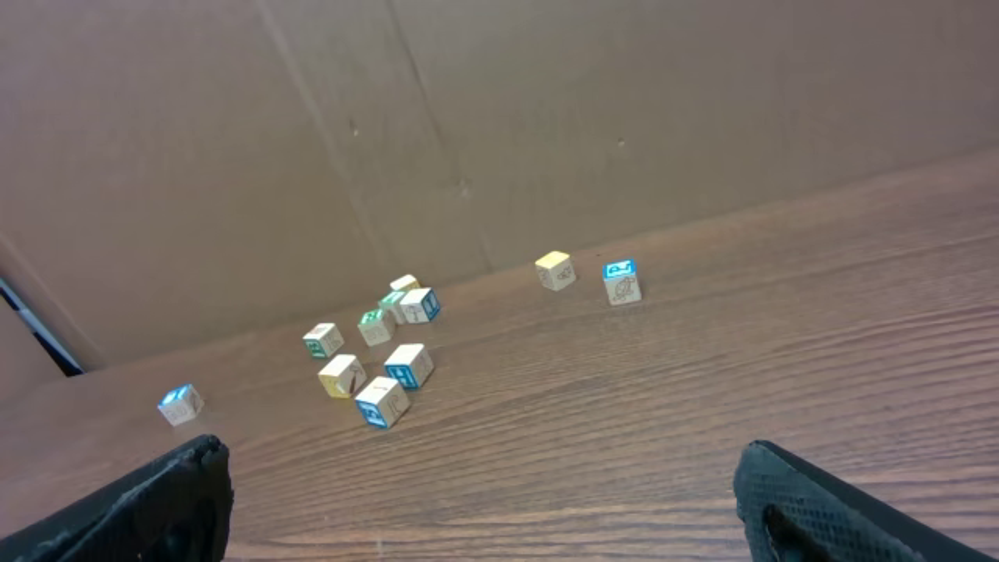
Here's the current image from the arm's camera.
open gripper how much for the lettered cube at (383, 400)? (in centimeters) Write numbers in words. Four centimetres
